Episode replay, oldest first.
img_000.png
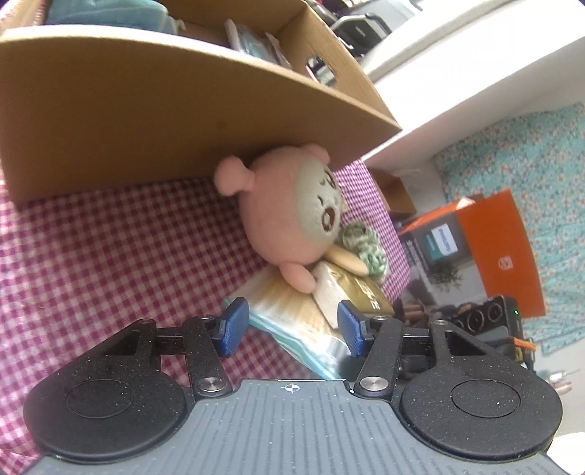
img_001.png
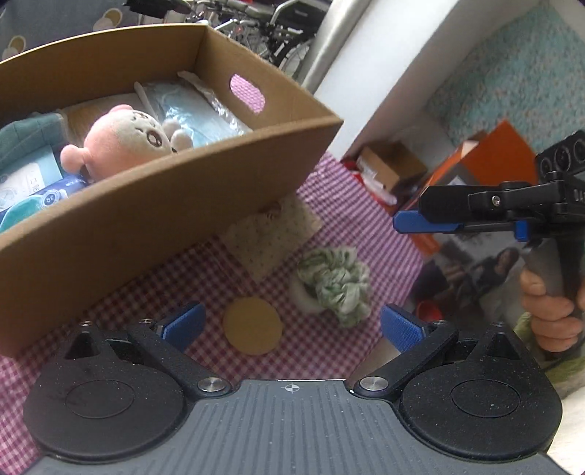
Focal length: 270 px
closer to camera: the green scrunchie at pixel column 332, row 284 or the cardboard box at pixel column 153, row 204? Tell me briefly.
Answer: It's the cardboard box.
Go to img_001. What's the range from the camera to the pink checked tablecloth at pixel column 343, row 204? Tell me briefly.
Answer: It's roughly 36.3cm from the lens.
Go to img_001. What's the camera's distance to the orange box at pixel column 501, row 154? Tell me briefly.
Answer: 51.8cm.
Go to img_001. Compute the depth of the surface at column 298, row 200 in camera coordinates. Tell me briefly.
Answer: Maybe 32.6cm.
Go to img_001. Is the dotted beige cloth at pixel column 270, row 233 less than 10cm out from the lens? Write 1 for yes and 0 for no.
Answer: 0
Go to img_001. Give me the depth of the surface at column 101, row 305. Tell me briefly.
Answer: Its depth is about 16.8cm.
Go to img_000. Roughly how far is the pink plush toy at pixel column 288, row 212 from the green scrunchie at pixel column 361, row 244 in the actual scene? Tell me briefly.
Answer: Somewhere around 12.1cm.
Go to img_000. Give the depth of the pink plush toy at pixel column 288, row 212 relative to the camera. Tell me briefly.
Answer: 18.9cm, roughly.
